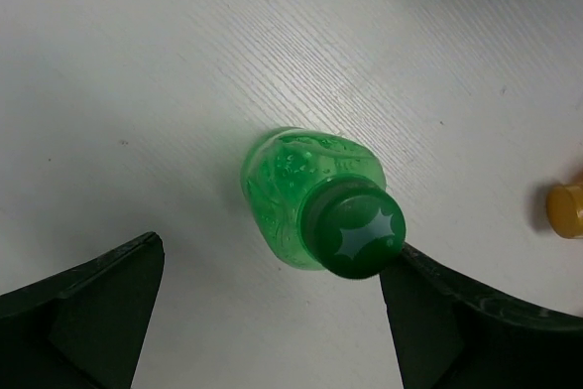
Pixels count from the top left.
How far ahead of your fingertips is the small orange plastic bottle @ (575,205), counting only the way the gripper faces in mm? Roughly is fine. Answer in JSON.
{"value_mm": 85}

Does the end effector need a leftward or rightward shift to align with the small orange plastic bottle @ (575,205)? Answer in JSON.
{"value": "right"}

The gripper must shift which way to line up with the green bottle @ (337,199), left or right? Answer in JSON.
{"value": "right"}

